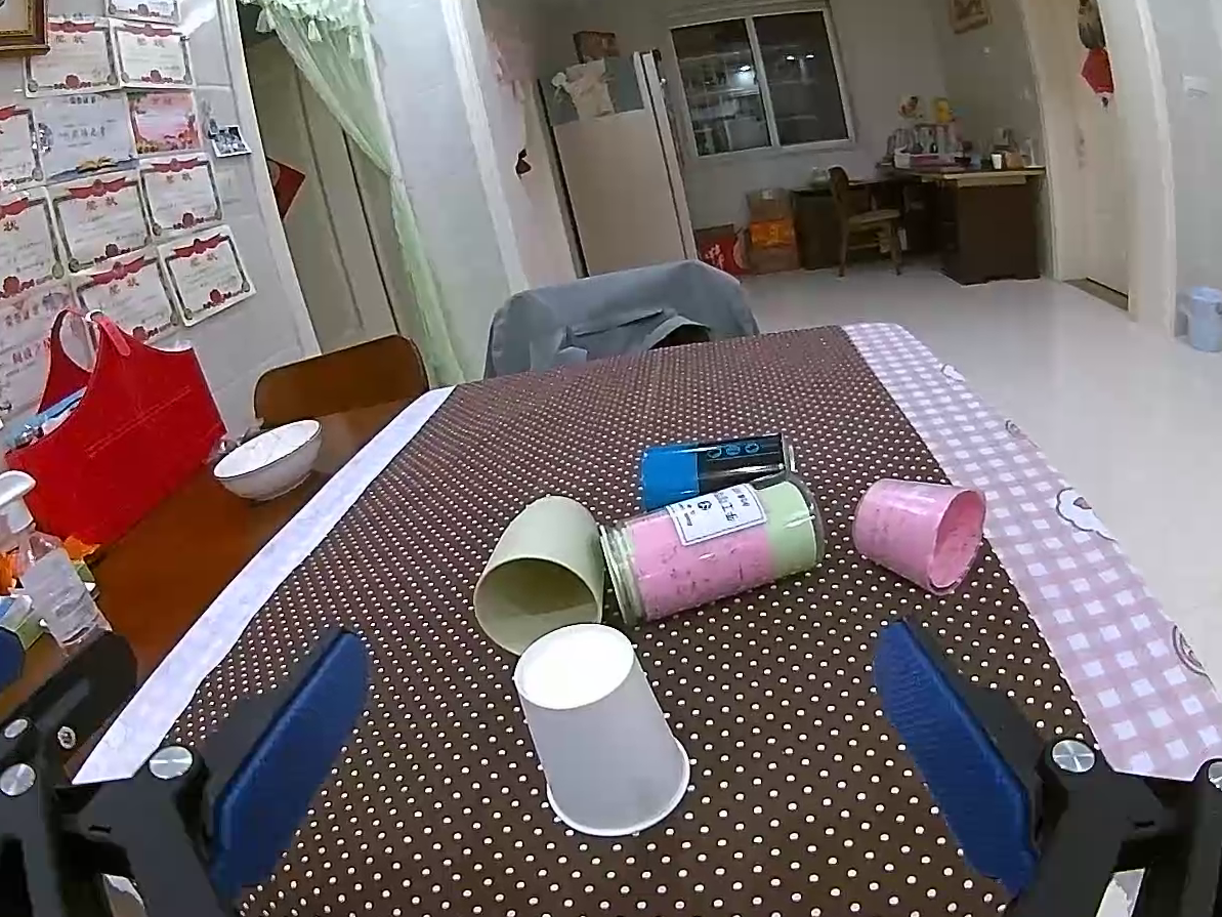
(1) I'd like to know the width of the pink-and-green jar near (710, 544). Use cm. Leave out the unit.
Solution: 6.5
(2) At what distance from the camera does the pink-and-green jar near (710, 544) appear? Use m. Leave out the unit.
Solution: 0.373
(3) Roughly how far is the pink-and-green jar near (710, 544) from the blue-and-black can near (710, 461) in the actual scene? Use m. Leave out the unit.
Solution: 0.097
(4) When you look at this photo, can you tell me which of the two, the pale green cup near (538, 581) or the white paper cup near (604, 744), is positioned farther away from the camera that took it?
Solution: pale green cup
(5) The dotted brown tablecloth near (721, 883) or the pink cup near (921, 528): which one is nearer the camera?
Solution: dotted brown tablecloth
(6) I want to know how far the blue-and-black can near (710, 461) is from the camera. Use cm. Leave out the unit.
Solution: 45.7
